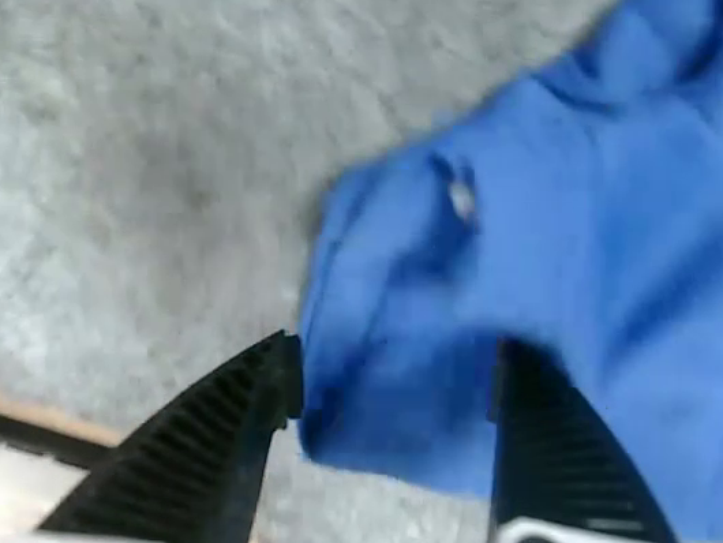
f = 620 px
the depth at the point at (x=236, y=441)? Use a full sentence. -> The camera sees the point at (x=236, y=441) at a depth of 100mm.
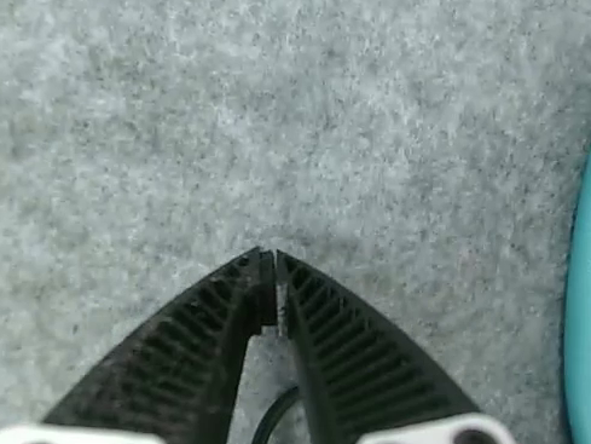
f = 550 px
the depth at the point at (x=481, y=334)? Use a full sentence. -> The camera sees the point at (x=481, y=334) at a depth of 180mm.
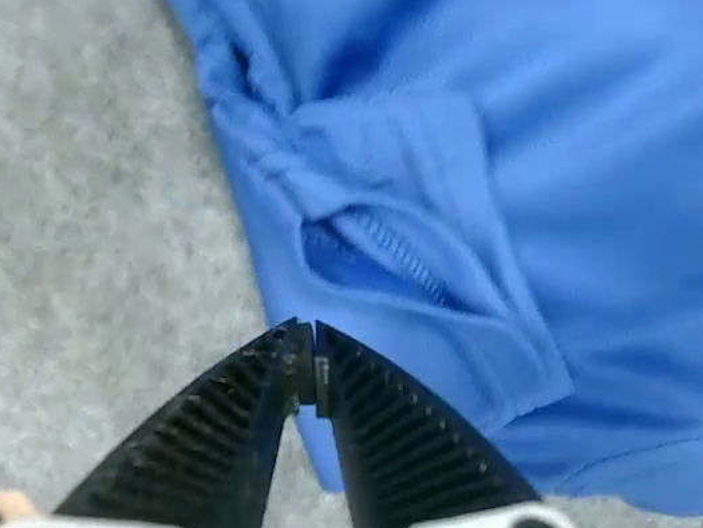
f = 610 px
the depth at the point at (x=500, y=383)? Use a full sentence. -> The camera sees the point at (x=500, y=383) at a depth of 171mm.
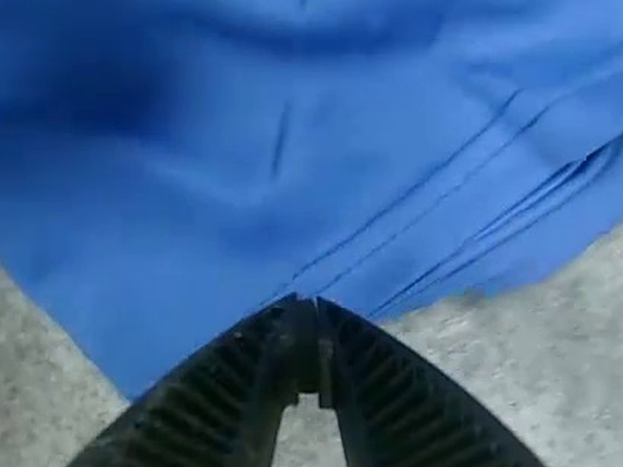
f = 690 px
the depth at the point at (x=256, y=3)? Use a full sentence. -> The camera sees the point at (x=256, y=3) at a depth of 154mm.
